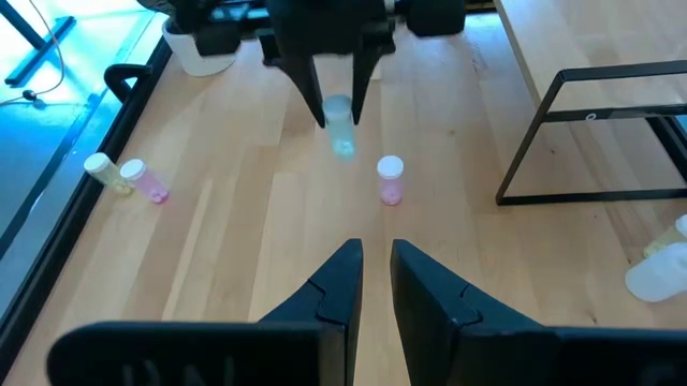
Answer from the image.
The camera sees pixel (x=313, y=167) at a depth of 45 centimeters.
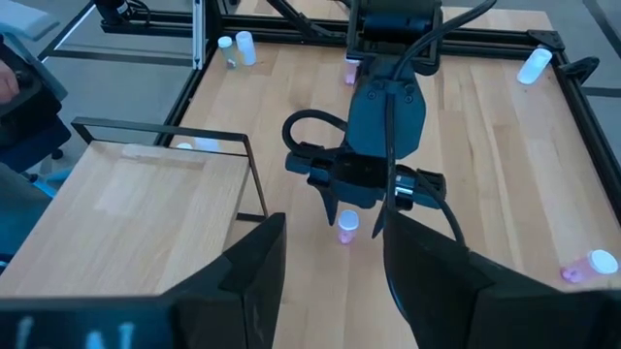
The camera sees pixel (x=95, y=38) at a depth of 214 centimeters.
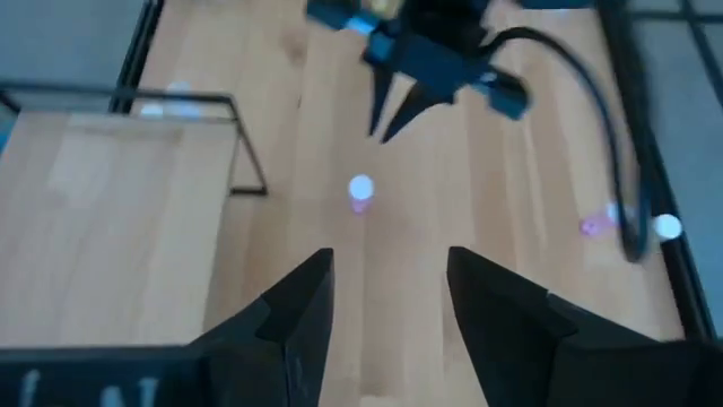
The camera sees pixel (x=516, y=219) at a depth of 47 centimeters.
